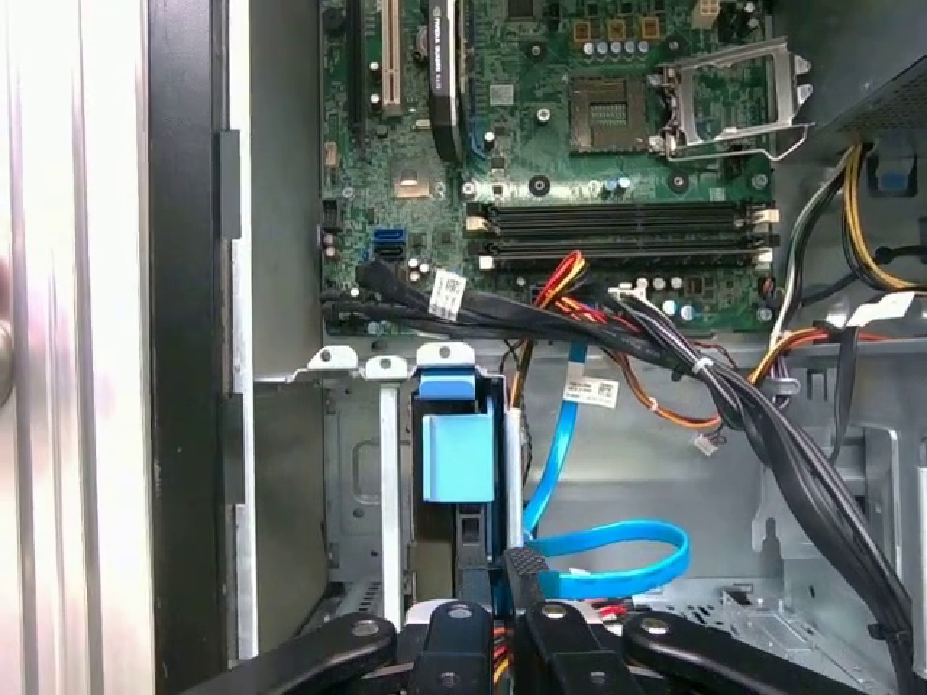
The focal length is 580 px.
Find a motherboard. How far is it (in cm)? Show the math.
Pixel: (580, 146)
Edges: (325, 166), (769, 166)
Span in the image = 769 - 325 = 444 px
Real span: about 24.0 cm
Depth = focal length * real span / span in the image = 580 * 24.0 / 444 = 31.4 cm
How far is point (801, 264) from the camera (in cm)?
30.4
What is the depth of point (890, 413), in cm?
22.0
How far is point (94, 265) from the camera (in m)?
0.342
